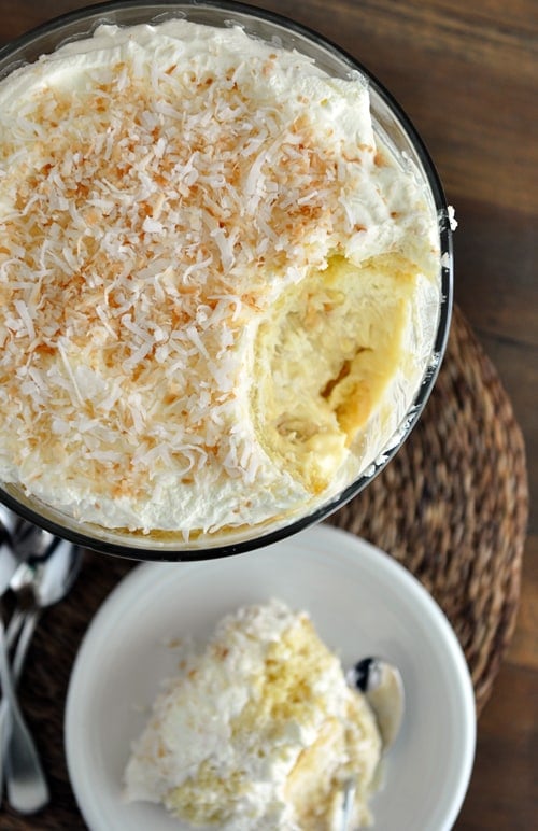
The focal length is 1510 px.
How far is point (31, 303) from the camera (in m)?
0.519
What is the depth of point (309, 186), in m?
0.515
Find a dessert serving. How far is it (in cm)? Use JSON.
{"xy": [258, 731], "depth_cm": 64.5}
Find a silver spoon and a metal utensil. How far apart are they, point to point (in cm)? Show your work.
Silver spoon: pixel (381, 694), depth ~ 67.4 cm
Metal utensil: pixel (41, 592), depth ~ 67.3 cm
Gap across the image ~ 15.8 cm
Depth gap = 67.4 - 67.3 = 0.1 cm
Straight-line distance = sqrt(gap across the image**2 + depth gap**2) = sqrt(15.8**2 + 0.1**2) = 15.8 cm
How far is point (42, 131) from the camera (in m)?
0.523
